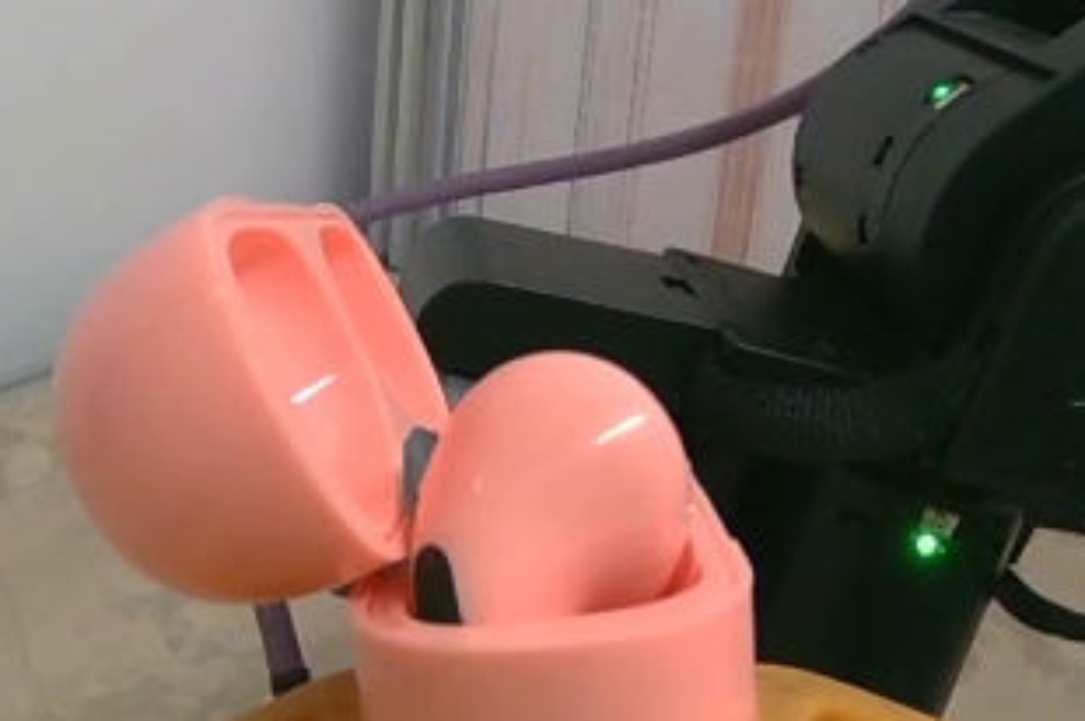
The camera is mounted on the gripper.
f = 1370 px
Prompt: Would the lid @ column 246, row 386 go between two walls 42 millimeters apart?
Response: Yes

Prompt: How far are the earbud @ column 558, row 484 and the lid @ column 246, row 386 from each other?
Response: 18 millimeters

